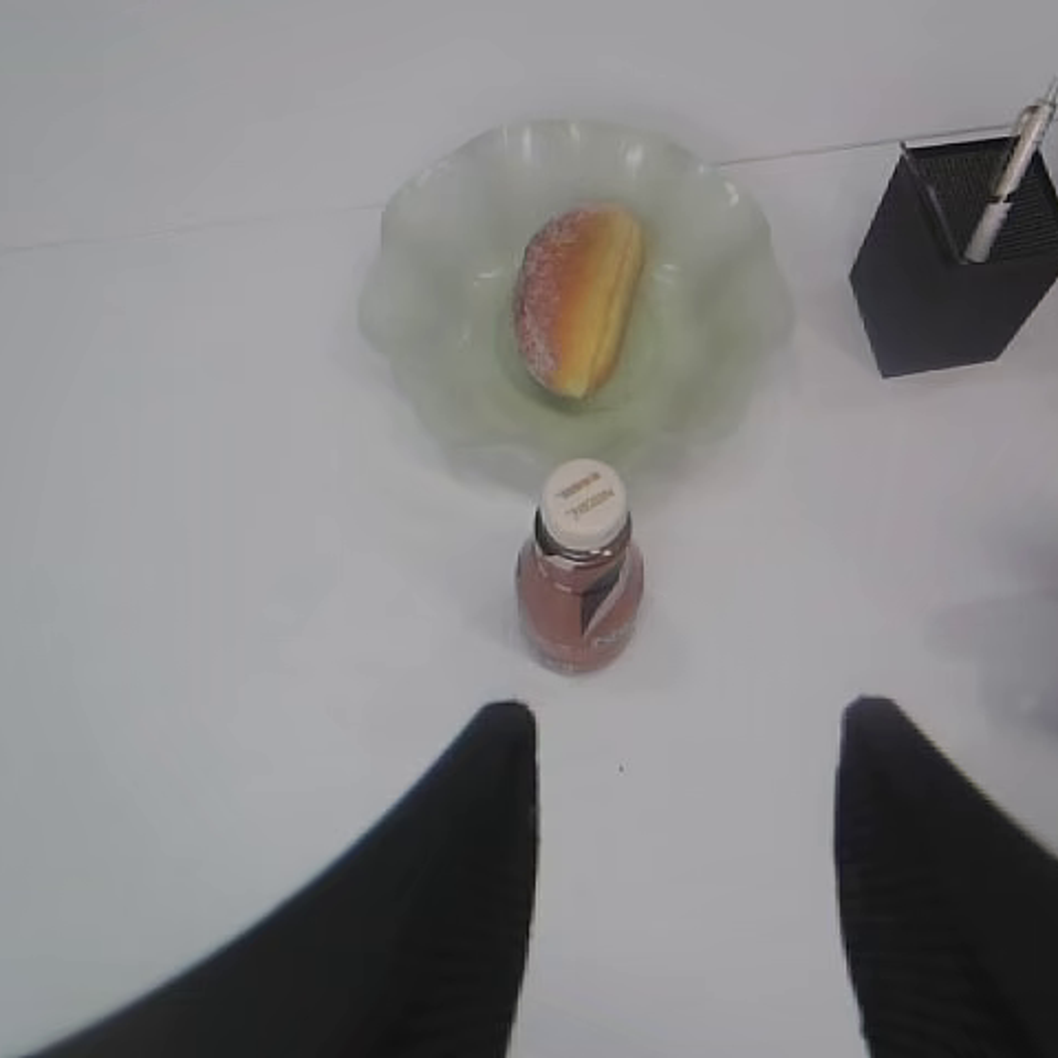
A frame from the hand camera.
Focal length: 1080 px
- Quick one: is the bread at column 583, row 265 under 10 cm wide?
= yes
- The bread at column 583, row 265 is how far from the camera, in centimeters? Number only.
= 55.3
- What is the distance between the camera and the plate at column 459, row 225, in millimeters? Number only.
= 590
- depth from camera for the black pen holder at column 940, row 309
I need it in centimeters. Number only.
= 54.9
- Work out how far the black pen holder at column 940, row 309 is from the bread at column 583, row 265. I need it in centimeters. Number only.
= 18.2
